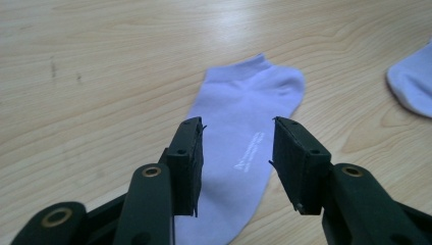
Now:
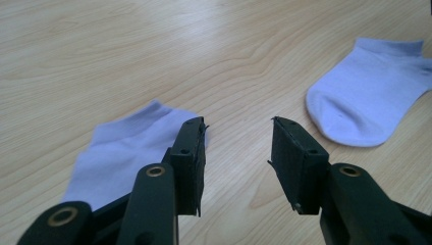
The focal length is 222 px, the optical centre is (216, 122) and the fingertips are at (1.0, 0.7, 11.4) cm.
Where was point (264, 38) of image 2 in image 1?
[345, 22]
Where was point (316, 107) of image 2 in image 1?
[399, 83]
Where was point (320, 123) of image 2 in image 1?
[403, 96]
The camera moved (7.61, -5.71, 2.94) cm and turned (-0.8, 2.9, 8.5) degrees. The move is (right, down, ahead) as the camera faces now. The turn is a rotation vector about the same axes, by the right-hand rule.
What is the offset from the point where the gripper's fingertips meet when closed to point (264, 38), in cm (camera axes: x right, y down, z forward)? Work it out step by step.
In image 1: (345, 22)
Lens distortion: small
With the camera's turn undone = (345, 22) rotated by (0.8, -2.9, -8.5) degrees = (315, 4)
Shift in x = 315 - 264 = 51 px
Pixels from centre = 315 - 216 = 99 px
Depth = (focal length · move right - pixels from centre · move ahead) / shift = (222 · 7.61 - 99 · 2.94) / 51 = (1689.42 - 291.06) / 51 = 1398.36 / 51 = 27.4 cm
Right of the camera = (x - centre x) · depth / focal length = (264 - 216) · 27.4 / 222 = 5.9 cm
Down from the camera = (y - centre y) · depth / focal length = (38 - 122) · 27.4 / 222 = -10.4 cm
Offset = (right, down, depth) - fingertips = (5.9, -10.4, 27.4) - (1.0, 0.7, 11.4) = (4.9, -11.1, 16.0) cm
Would closing now pinch that exact spot? no
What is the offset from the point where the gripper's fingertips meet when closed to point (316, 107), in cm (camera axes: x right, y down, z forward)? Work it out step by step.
In image 1: (399, 83)
Lens distortion: small
With the camera's turn undone = (399, 83) rotated by (0.8, -2.9, -8.5) degrees = (374, 56)
Shift in x = 374 - 316 = 58 px
Pixels from centre = 374 - 216 = 158 px
Depth = (focal length · move right - pixels from centre · move ahead) / shift = (222 · 7.61 - 158 · 2.94) / 58 = (1689.42 - 464.52) / 58 = 1224.9 / 58 = 21.1 cm
Right of the camera = (x - centre x) · depth / focal length = (316 - 216) · 21.1 / 222 = 9.5 cm
Down from the camera = (y - centre y) · depth / focal length = (107 - 122) · 21.1 / 222 = -1.4 cm
Offset = (right, down, depth) - fingertips = (9.5, -1.4, 21.1) - (1.0, 0.7, 11.4) = (8.5, -2.1, 9.7) cm
Would closing now pinch that exact spot? no
